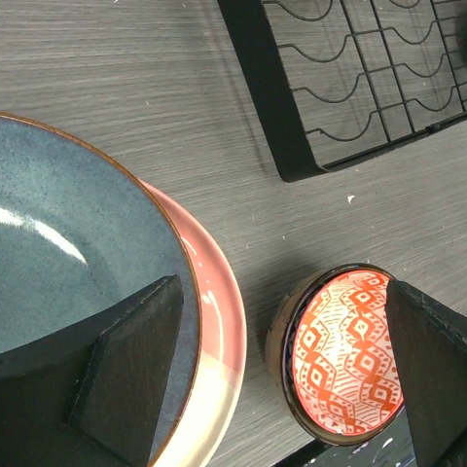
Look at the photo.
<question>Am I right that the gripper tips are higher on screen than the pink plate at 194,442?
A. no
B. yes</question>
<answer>B</answer>
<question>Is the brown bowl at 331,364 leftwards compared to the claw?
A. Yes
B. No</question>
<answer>B</answer>
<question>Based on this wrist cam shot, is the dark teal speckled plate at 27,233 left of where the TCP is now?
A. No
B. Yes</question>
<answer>B</answer>
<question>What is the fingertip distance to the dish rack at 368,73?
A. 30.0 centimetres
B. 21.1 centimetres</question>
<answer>A</answer>
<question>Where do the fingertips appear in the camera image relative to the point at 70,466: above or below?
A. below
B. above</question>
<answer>B</answer>
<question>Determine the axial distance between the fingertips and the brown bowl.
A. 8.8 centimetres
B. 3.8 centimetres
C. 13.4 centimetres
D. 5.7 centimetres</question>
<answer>D</answer>
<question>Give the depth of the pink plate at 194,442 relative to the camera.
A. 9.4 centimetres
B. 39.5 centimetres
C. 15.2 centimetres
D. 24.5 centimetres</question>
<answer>D</answer>
